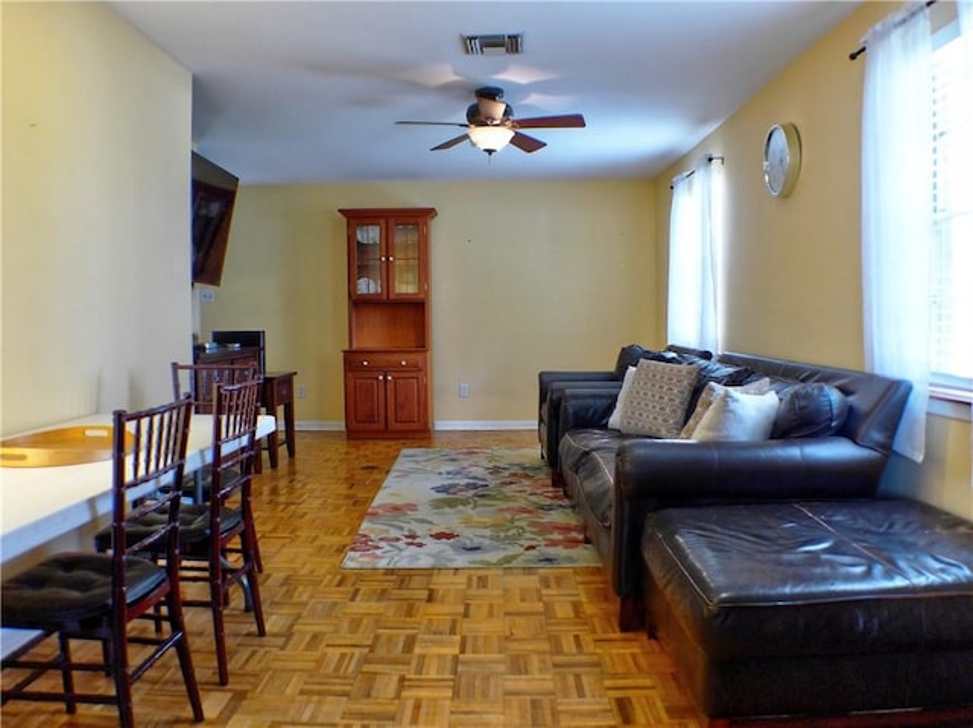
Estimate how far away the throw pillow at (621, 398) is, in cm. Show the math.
Edges: (630, 366), (612, 429)
True span ≈ 36.5 cm
Span in pixels = √((630 − 612)² + (429 − 366)²) = 66 px
Focal length ≈ 640 px
Depth = focal length × true span ÷ span in pixels = 640 × 36.5 ÷ 66 = 353.9 cm
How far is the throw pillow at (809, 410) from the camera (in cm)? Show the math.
Edges: (777, 413), (848, 412)
True span ≈ 25.5 cm
Span in pixels = √((848 − 777)² + (413 − 412)²) = 71 px
Depth = focal length × true span ÷ span in pixels = 640 × 25.5 ÷ 71 = 229.9 cm
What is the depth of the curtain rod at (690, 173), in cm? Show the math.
Edges: (669, 184), (723, 156)
True span ≈ 43.8 cm
Span in pixels = √((723 − 669)² + (184 − 156)²) = 61 px
Depth = focal length × true span ÷ span in pixels = 640 × 43.8 ÷ 61 = 459.5 cm
